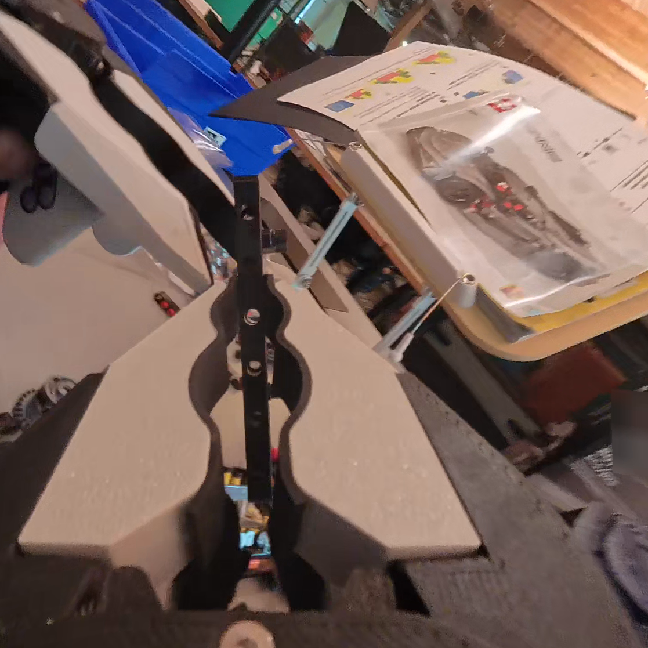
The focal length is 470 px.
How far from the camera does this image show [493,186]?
1.586 feet

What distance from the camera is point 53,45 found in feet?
0.48

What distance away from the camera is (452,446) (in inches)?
3.27

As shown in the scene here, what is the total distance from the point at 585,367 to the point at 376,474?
1415mm

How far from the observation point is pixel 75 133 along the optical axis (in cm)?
12.1

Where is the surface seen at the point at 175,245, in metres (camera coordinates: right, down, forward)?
(-0.044, -0.023, 0.133)

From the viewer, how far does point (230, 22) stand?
2869mm

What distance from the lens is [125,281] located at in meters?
0.35

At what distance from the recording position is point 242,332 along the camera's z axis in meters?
0.15

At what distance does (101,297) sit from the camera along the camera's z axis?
0.31m

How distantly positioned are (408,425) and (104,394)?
0.184 ft

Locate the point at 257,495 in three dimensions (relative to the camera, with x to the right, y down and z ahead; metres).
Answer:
(-0.025, 0.061, 0.163)

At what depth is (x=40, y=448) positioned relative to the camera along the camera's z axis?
0.07 m

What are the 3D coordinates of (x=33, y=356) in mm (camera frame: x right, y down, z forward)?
(-160, 18, 236)
